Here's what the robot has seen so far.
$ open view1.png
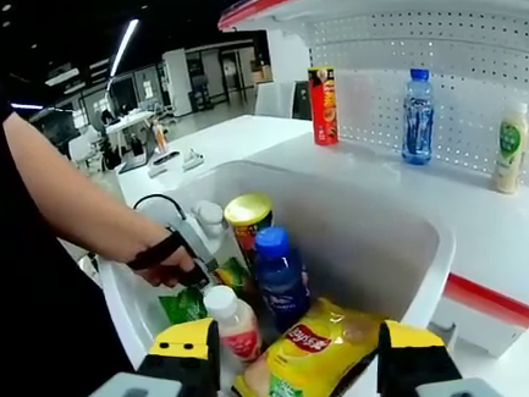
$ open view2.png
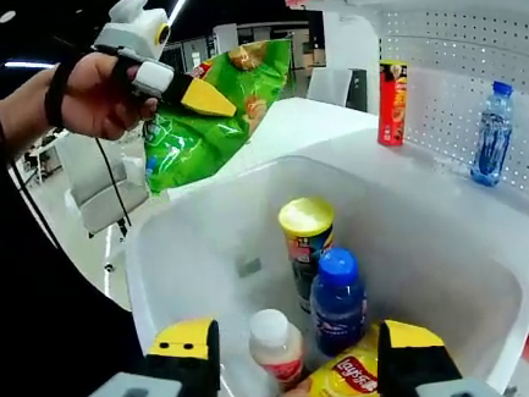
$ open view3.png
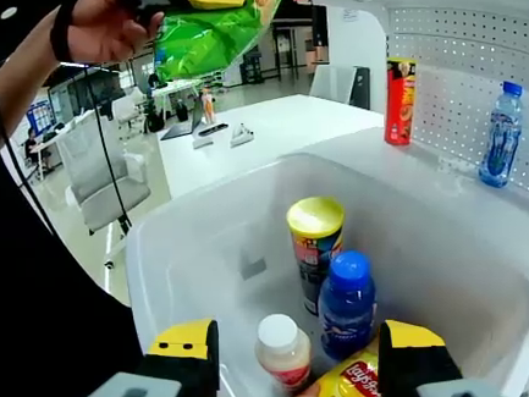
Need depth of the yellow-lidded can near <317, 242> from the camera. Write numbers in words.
Two hundred ninety-one millimetres
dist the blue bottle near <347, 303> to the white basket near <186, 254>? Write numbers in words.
Two hundred forty-one millimetres
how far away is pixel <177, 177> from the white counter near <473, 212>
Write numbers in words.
Nine hundred forty-four millimetres
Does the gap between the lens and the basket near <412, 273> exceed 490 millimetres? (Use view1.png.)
No
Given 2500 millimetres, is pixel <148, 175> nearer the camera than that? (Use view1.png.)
Yes
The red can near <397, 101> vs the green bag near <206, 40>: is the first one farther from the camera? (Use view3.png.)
Yes
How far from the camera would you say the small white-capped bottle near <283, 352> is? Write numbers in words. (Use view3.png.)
Two hundred fourteen millimetres
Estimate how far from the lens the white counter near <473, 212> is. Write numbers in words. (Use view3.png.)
Three hundred thirteen millimetres
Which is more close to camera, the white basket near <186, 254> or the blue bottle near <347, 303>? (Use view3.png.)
The blue bottle
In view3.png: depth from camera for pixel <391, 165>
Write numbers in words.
Four hundred sixty-nine millimetres
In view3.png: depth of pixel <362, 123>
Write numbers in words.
One thousand one hundred ninety millimetres
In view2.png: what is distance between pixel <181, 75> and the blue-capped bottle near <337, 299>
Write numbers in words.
Two hundred seventy millimetres
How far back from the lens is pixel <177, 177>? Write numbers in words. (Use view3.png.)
Nine hundred sixty-seven millimetres
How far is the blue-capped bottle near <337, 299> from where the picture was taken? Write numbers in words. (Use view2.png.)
Two hundred fifty-three millimetres
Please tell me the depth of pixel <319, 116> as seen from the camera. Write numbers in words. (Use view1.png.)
Six hundred thirty-four millimetres
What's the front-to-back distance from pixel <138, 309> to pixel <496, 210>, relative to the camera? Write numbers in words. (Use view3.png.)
One hundred millimetres
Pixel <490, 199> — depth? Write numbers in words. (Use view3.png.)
Three hundred twenty-four millimetres
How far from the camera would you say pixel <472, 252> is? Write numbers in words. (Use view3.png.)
One hundred ninety-five millimetres
